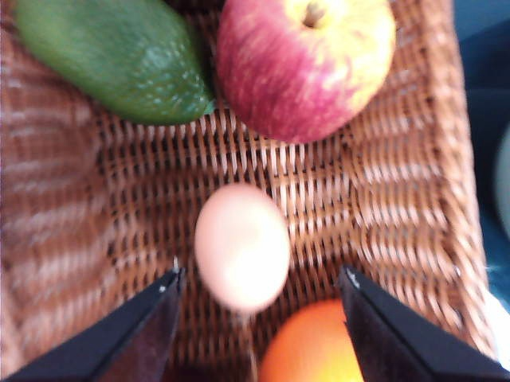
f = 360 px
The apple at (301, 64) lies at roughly 12.4 centimetres from the camera.
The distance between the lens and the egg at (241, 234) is 15.5 centimetres.
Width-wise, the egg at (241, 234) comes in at 4.3 centimetres.
